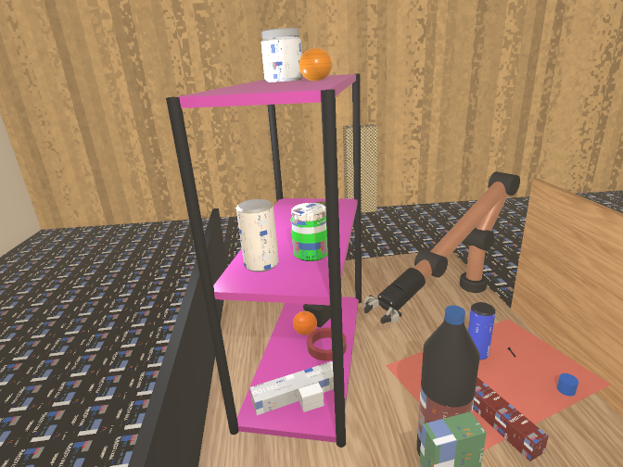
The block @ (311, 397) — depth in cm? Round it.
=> Roughly 82 cm.
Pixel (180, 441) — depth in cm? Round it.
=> Roughly 65 cm.
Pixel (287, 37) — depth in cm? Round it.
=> Roughly 78 cm.
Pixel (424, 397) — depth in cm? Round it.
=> Roughly 68 cm.
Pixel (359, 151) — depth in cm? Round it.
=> Roughly 103 cm.
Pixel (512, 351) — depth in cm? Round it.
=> Roughly 97 cm.
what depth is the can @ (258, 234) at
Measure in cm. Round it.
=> Estimated at 70 cm.
